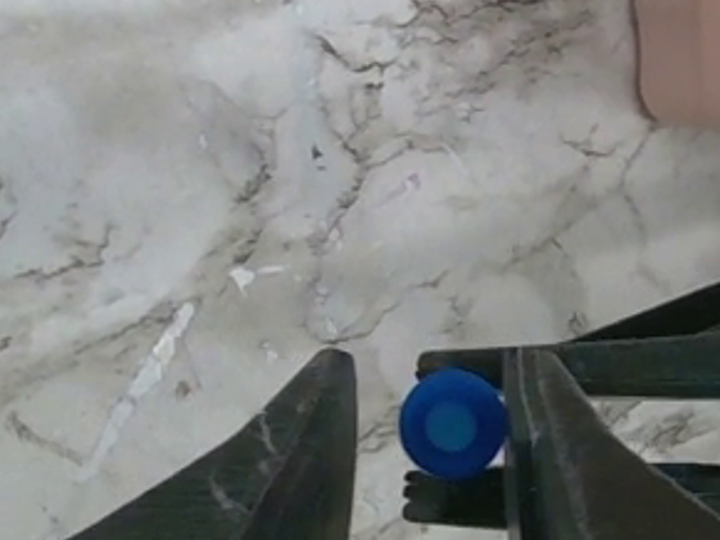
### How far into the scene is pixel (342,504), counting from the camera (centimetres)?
13.2 cm.

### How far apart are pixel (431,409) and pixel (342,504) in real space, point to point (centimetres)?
1.6 cm.

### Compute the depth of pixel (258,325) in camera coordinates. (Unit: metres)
0.344 m.

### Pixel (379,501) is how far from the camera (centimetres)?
37.6 cm.

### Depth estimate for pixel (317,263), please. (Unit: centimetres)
35.3 cm.

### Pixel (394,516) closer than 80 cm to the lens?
Yes.

